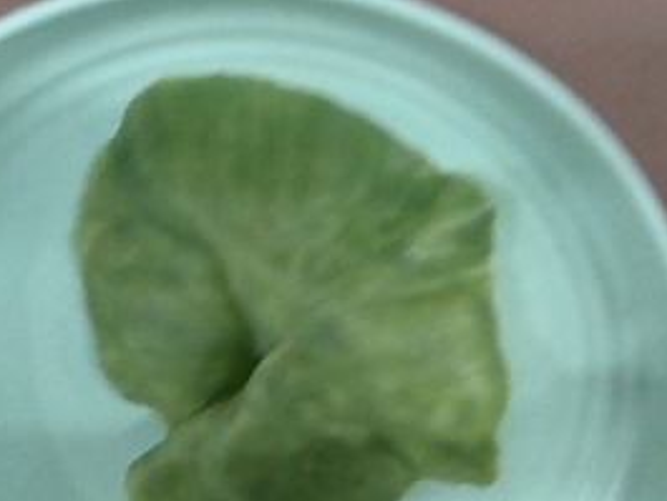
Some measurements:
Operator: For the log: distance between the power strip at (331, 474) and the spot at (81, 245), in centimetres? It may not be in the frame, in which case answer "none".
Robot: none
Operator: distance camera the spot at (426, 134)
Give it in centimetres.
Robot: about 20.4 centimetres
Operator: How far does the mint green plate at (633, 326) lie from the point of view of this shot, in centimetres? It may not be in the frame, in which case answer "none".
Robot: about 21.1 centimetres
Operator: is the spot at (300, 227) further away than 11 centimetres from cam
Robot: yes
